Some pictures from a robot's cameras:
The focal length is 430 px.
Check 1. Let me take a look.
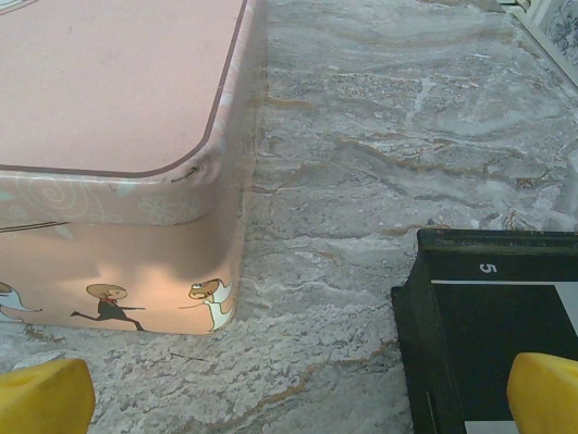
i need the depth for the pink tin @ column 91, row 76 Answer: 0.114 metres
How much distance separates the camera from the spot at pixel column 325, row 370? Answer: 0.152 metres
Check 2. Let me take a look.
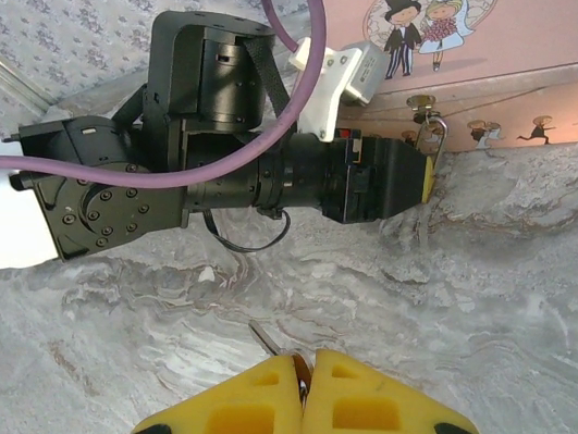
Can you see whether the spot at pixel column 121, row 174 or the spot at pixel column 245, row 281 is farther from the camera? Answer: The spot at pixel column 245, row 281
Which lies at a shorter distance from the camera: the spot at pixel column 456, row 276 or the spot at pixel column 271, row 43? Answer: The spot at pixel column 271, row 43
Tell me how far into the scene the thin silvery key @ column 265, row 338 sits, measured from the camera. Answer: 0.375 metres
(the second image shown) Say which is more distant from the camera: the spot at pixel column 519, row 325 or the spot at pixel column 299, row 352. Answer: The spot at pixel column 299, row 352
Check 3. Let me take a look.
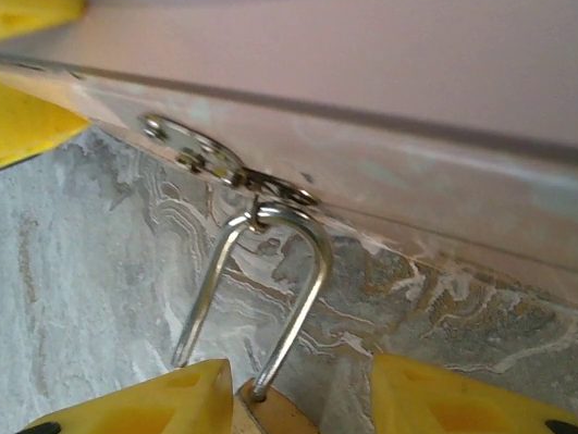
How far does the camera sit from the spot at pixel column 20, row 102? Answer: 0.153 metres
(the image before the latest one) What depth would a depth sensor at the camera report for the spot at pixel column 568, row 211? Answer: 0.312 metres
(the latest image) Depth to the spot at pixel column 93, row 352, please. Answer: 0.183 metres
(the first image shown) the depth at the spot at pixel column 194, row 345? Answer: 0.156 metres
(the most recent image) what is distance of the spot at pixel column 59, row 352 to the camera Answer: 0.196 metres
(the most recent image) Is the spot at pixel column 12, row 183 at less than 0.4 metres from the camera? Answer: Yes
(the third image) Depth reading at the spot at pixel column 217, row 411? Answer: 0.081 metres
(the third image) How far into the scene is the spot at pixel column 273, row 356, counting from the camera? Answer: 0.118 metres
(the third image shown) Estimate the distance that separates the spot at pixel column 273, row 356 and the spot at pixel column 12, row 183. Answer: 0.257 metres
